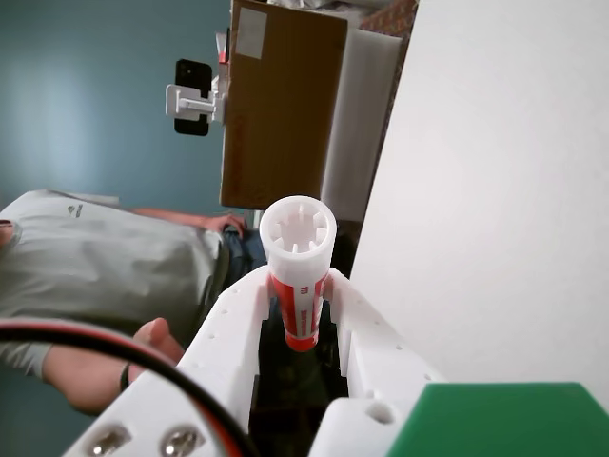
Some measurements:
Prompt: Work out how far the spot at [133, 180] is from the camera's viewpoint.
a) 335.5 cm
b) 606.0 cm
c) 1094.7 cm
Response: a

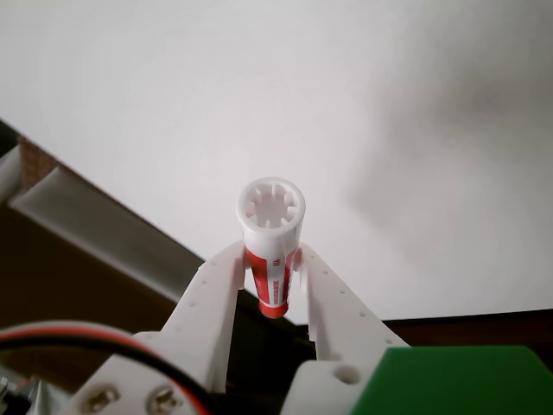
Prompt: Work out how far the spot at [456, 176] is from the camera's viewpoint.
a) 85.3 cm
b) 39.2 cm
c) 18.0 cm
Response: c

